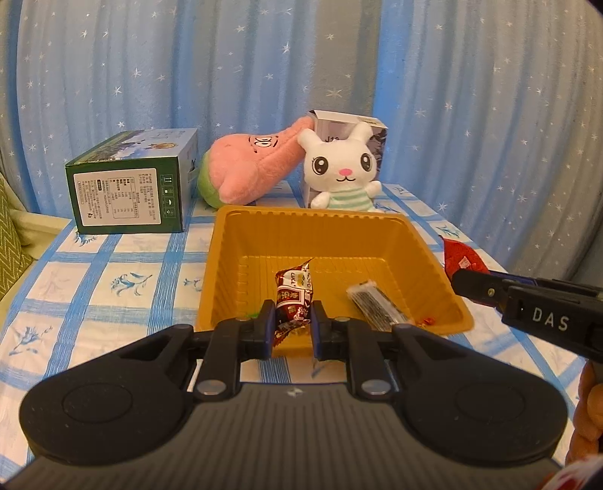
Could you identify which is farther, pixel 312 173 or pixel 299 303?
pixel 312 173

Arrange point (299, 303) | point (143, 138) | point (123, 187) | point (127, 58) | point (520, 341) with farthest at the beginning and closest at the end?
point (127, 58) > point (143, 138) > point (123, 187) > point (520, 341) > point (299, 303)

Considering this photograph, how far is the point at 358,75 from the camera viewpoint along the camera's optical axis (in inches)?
22.77

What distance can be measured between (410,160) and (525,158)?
0.461 metres

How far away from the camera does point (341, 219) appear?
384 mm

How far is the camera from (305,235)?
1.270 ft

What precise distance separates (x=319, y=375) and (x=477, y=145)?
2.512 ft

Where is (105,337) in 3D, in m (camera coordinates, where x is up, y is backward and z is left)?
(-0.109, -0.245, 0.208)

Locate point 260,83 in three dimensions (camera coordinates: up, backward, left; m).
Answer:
(0.406, -0.656, 0.087)

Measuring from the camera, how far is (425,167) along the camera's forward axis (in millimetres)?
727

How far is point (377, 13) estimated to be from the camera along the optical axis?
1.659 ft

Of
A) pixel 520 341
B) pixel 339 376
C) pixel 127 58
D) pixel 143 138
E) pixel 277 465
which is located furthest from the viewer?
pixel 127 58

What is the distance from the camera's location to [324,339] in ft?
0.313

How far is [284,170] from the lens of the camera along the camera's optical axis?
1.661 feet

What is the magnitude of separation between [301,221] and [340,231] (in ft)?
0.188

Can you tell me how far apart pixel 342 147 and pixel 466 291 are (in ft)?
1.056

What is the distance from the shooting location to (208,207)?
0.517 meters

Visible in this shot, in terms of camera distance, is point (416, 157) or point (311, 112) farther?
point (416, 157)

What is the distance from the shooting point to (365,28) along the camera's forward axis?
0.516 m

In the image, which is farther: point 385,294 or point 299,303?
point 385,294

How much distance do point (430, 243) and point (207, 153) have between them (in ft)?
1.496

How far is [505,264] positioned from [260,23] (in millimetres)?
1206

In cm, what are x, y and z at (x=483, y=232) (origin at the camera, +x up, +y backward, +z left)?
(2.1, -83.0, -66.6)
